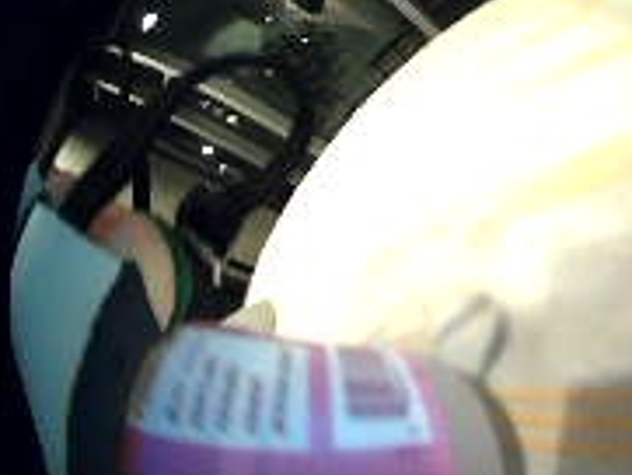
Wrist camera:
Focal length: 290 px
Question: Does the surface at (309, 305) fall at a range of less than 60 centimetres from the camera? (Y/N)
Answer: Y.

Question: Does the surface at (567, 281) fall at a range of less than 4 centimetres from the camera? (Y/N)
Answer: N.

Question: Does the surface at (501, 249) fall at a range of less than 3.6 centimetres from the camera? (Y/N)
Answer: N.

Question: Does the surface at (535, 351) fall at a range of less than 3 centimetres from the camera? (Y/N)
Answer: N.

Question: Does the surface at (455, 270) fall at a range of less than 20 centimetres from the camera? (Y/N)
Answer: Y.

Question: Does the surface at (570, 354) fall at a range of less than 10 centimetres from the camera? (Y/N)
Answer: Y.

